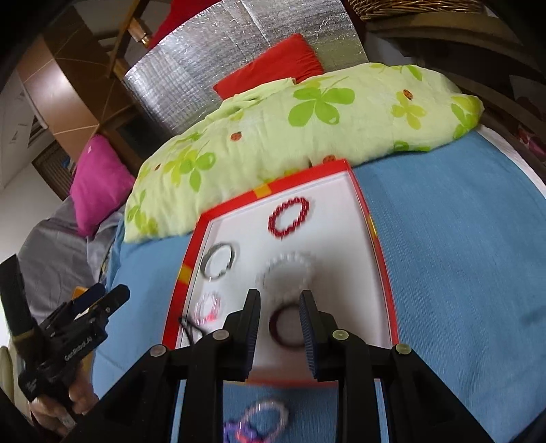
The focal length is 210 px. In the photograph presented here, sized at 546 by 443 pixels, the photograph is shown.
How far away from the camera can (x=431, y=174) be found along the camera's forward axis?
220 millimetres

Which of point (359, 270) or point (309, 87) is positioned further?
point (309, 87)

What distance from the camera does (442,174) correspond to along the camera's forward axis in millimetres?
210

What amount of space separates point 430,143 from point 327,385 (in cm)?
33.5

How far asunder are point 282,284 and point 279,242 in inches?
2.36

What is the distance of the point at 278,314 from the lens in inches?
8.10

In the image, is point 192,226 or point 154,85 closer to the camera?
point 192,226

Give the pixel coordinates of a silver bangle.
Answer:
[218, 260]

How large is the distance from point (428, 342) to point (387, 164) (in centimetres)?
24.7

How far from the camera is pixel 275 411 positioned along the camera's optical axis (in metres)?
0.147

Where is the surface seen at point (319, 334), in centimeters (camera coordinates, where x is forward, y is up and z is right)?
(8.1, -3.9, 1.8)

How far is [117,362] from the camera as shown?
289mm

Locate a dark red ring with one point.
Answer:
(285,328)

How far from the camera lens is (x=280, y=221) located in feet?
0.945

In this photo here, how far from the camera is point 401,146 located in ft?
0.783

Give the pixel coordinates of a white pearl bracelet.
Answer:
[288,269]

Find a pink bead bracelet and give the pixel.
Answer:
(209,306)

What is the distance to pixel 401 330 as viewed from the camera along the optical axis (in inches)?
5.78

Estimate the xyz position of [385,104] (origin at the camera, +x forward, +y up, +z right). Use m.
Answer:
(0.220, 0.191, 0.152)

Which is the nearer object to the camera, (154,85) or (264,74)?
(264,74)

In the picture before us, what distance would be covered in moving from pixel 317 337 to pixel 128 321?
452 millimetres

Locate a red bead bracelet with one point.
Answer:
[289, 217]
